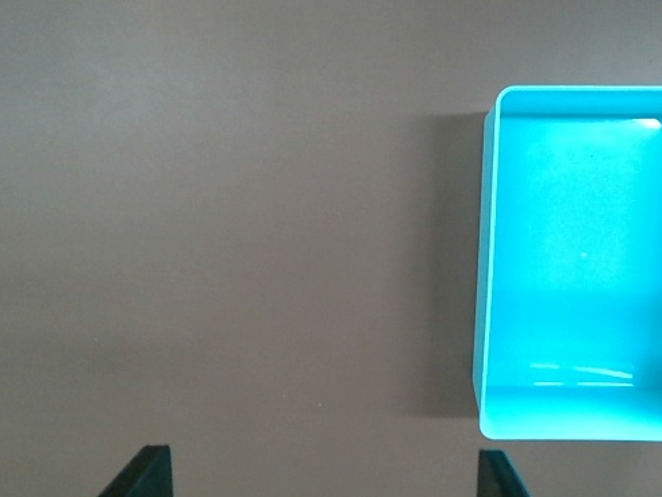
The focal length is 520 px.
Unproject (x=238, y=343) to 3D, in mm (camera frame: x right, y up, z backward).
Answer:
(-104, -108, -594)

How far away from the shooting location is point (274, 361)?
23.33 inches

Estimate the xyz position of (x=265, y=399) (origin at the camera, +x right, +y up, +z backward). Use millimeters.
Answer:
(-75, -173, -600)

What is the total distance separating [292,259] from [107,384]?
0.871 ft

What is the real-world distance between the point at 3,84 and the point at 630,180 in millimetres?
665

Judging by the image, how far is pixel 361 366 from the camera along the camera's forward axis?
58.4cm

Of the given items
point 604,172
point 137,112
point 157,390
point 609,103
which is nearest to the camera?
point 609,103

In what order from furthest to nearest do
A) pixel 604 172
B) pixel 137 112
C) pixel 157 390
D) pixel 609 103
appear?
1. pixel 157 390
2. pixel 137 112
3. pixel 604 172
4. pixel 609 103

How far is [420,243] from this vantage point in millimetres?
558

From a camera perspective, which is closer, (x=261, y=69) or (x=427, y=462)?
(x=261, y=69)

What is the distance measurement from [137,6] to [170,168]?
16.4 cm

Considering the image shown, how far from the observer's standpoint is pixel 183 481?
626 mm

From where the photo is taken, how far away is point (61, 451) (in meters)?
0.635

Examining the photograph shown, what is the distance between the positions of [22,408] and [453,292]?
0.523m

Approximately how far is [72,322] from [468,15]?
54.2 cm

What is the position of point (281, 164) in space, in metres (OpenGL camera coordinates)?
(-0.051, 0.089, -0.560)

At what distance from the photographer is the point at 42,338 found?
2.019ft

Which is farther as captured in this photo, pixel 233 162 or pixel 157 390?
pixel 157 390

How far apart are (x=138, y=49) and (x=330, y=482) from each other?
524 millimetres

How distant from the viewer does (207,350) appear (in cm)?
59.8

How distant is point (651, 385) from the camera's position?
555 mm

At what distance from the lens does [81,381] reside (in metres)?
0.619

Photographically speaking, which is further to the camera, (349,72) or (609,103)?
(349,72)
